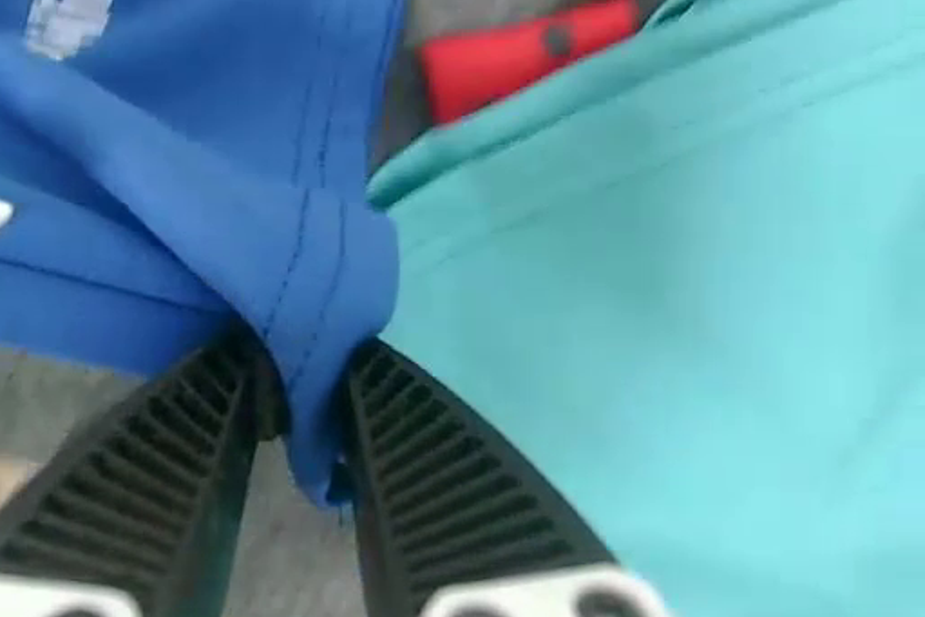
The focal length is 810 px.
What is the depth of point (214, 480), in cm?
9.7
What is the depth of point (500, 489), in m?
0.094
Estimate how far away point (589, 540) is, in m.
0.085
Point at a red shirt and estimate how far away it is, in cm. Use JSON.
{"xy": [527, 56], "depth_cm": 21.2}
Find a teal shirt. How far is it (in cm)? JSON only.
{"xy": [674, 277], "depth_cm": 17.9}
